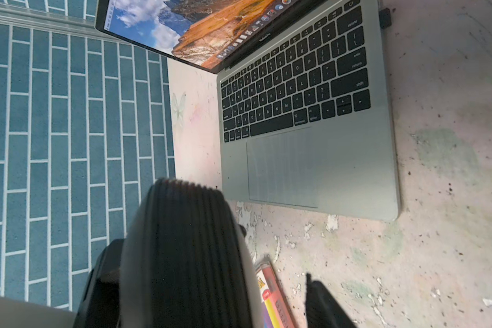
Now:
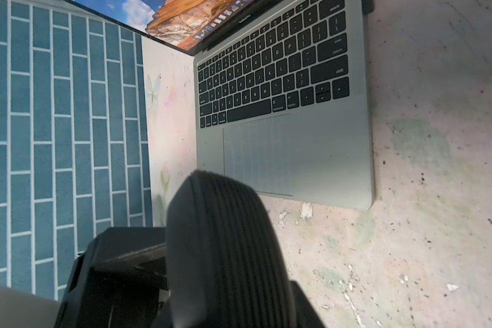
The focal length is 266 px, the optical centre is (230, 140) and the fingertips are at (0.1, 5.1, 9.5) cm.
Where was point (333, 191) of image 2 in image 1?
[358, 202]
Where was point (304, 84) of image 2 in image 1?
[325, 97]
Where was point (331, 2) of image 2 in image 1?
[349, 18]
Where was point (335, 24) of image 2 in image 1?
[353, 38]
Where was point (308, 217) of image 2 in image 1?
[334, 229]
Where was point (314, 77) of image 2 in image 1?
[334, 90]
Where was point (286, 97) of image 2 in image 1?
[307, 110]
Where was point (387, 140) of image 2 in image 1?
[411, 151]
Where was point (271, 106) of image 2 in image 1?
[293, 119]
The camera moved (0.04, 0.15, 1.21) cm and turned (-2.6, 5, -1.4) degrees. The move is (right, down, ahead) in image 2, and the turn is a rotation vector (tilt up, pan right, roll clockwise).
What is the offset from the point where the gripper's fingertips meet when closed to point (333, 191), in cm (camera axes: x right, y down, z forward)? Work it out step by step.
Match in image 1: (358, 202)
Lens distortion: small
Without the rotation = (358, 202) rotated by (2.6, -5, 1.4) degrees = (328, 190)
Parallax in x = 328 - 333 = -5 px, too small to triangulate
Estimated depth: about 25.1 cm
Right of the camera: about 9.8 cm
Down from the camera: about 4.5 cm
Offset = (right, down, depth) - fingertips = (9.8, 4.5, 25.1) - (0.1, 5.1, 9.5) = (9.7, -0.6, 15.6) cm
Between the fingers? no
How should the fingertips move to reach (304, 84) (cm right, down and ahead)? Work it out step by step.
Match in image 1: (325, 97)
Lens distortion: small
Without the rotation = (325, 97) rotated by (2.6, -5, 1.4) degrees = (301, 88)
Parallax in y = 88 - 84 = 4 px, too small to triangulate
Estimated depth: about 28.0 cm
Right of the camera: about 7.8 cm
Down from the camera: about -5.5 cm
Offset = (right, down, depth) - fingertips = (7.8, -5.5, 28.0) - (0.1, 5.1, 9.5) = (7.7, -10.6, 18.5) cm
Between the fingers? no
